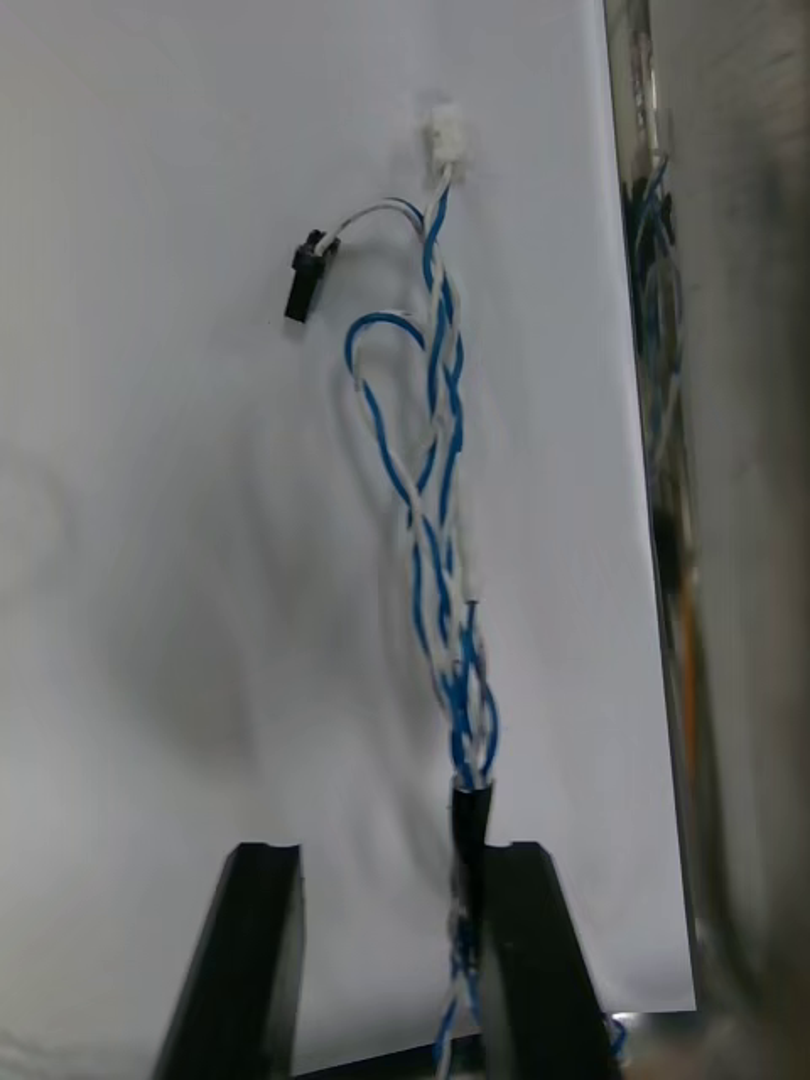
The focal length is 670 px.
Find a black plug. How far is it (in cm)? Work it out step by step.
Pixel: (304, 280)
Edges: (286, 318), (324, 234)
Span in pixels = sqrt((324 - 286)**2 + (318 - 234)**2) = 92 px
Physical span ~ 1.3 cm
Distance from the camera = focal length * physical span / span in pixels = 670 * 1.3 / 92 = 9.5 cm
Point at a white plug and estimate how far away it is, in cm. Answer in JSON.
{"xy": [448, 137], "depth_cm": 9.5}
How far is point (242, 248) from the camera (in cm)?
9.7
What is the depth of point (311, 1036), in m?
0.139
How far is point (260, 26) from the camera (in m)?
0.089
